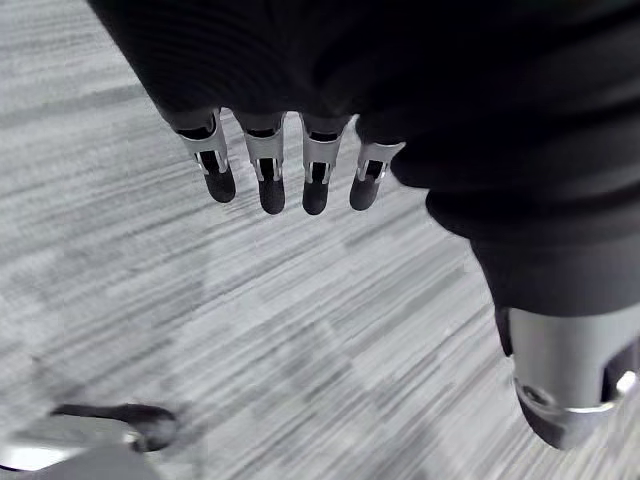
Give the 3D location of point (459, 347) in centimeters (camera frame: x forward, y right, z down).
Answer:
(71.4, 31.1, 23.2)

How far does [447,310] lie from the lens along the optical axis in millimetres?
725

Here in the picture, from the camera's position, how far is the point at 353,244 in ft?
2.214

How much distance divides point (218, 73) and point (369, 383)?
2.106ft

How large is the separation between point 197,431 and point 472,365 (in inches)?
23.57

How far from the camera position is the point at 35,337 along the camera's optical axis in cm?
44.7

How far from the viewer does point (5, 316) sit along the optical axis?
1.445 ft

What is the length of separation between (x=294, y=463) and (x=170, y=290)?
0.375 metres

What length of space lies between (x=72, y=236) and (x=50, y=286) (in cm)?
8.4

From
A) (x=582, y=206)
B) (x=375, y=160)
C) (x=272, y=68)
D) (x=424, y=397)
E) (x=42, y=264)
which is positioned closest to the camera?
(x=272, y=68)

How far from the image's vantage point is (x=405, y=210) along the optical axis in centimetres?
74.8

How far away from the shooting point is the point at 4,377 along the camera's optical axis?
1.392ft

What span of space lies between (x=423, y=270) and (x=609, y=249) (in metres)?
0.647

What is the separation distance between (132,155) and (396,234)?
56.4 centimetres

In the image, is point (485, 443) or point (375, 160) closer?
point (375, 160)

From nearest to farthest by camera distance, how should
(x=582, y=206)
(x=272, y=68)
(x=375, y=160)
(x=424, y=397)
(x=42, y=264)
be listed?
(x=272, y=68) < (x=582, y=206) < (x=375, y=160) < (x=42, y=264) < (x=424, y=397)

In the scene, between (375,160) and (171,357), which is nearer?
(375,160)

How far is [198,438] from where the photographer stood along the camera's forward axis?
492 mm

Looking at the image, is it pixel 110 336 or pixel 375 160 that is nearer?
pixel 375 160

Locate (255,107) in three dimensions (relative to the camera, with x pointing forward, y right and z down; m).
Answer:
(0.079, -0.019, -0.037)

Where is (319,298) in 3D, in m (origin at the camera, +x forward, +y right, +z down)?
(0.618, -0.017, 0.101)

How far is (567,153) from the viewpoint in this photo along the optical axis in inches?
3.15

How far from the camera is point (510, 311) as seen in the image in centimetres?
13.9
